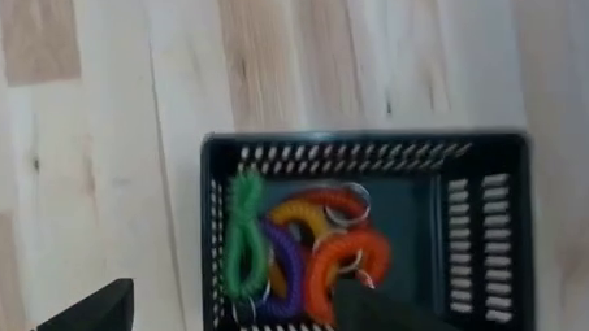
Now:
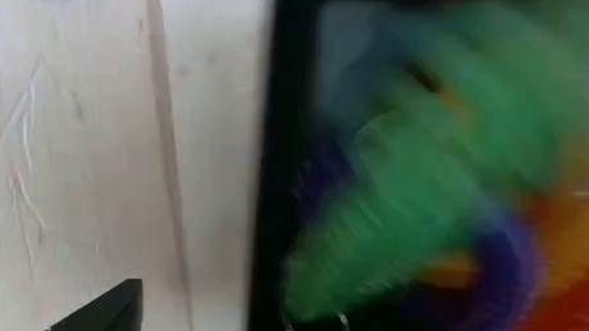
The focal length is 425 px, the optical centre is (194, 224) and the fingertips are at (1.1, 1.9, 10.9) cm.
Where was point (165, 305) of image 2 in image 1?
[170, 306]
